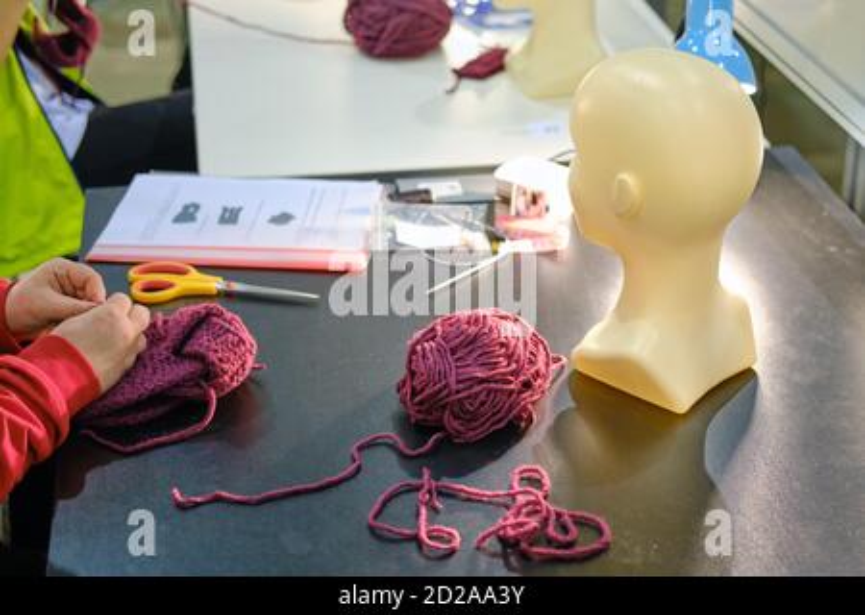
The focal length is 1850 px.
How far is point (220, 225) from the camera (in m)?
2.014
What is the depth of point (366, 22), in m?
2.515
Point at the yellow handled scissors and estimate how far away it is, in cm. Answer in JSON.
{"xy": [197, 285], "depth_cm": 188.8}
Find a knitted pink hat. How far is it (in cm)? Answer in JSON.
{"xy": [173, 381], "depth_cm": 169.3}
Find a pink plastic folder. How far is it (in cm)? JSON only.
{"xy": [241, 221], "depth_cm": 202.2}
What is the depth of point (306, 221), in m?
2.026
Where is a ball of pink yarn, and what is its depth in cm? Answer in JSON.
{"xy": [475, 373], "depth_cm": 165.0}
